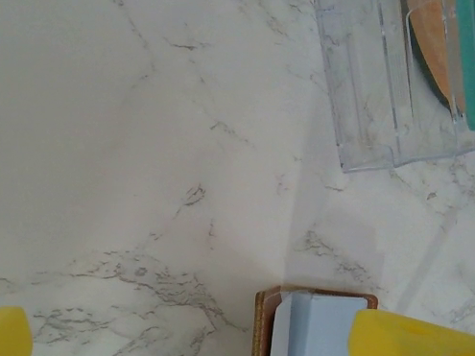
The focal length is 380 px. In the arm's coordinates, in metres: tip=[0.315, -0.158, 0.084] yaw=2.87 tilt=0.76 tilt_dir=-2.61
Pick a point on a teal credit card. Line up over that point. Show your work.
Teal credit card: pixel (473, 78)
Where the gripper would land: (94, 281)
Offset right in the picture ≈ 0.205 m
Offset up in the picture ≈ 0.110 m
Picture right, in the arm's axes = (cos(yaw), sin(yaw)) = (cos(2.87), sin(2.87)) = (-0.963, 0.268)
Picture up, in the arm's axes = (-sin(yaw), cos(yaw)) = (-0.268, -0.963)
Move = offset right · picture right + offset up · picture up = 0.205 · (-0.963, 0.268) + 0.110 · (-0.268, -0.963) = (-0.227, -0.051) m
Goal = tip + move = (0.315, -0.158) + (-0.227, -0.051) = (0.088, -0.209) m
Distance to move = √((-0.227)² + (-0.051)²) = 0.233 m
Already lined up (within 0.02 m)? 0.233 ≥ 0.02, so no
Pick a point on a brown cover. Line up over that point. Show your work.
Brown cover: pixel (267, 299)
Where the gripper would land: (94, 281)
Offset right in the picture ≈ 0.093 m
Offset up in the picture ≈ -0.018 m
Picture right, in the arm's axes = (cos(yaw), sin(yaw)) = (cos(2.87), sin(2.87)) = (-0.963, 0.268)
Picture up, in the arm's axes = (-sin(yaw), cos(yaw)) = (-0.268, -0.963)
Move = offset right · picture right + offset up · picture up = 0.093 · (-0.963, 0.268) + (-0.018) · (-0.268, -0.963) = (-0.085, 0.042) m
Goal = tip + move = (0.315, -0.158) + (-0.085, 0.042) = (0.230, -0.116) m
Distance to move = √((-0.085)² + 0.042²) = 0.095 m
Already lined up (within 0.02 m)? 0.095 ≥ 0.02, so no
